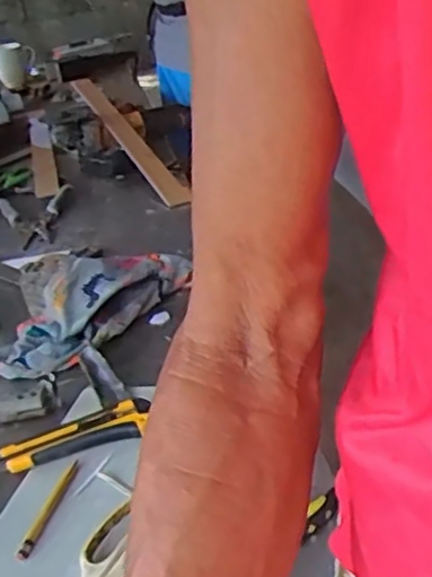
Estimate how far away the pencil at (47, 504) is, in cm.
57.4
